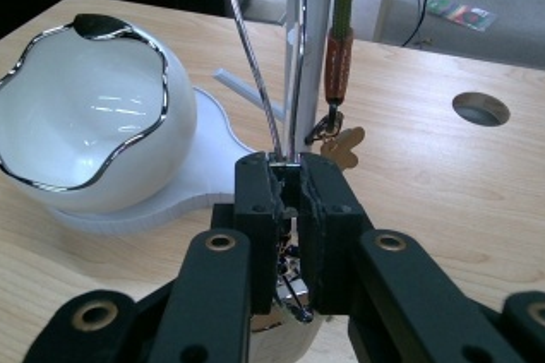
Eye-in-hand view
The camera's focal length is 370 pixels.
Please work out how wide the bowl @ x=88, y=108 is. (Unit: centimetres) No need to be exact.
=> 12 centimetres
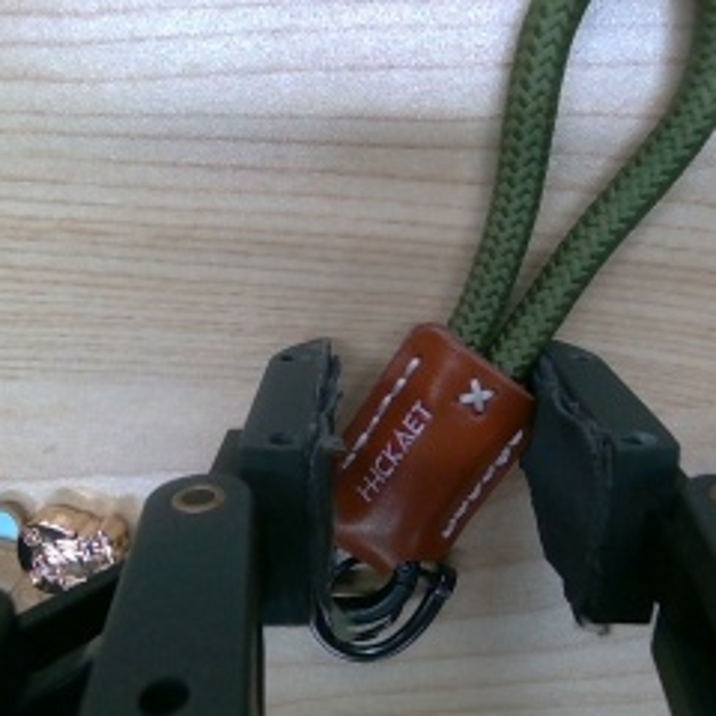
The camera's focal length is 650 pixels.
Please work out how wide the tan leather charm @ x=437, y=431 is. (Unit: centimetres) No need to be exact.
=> 2 centimetres
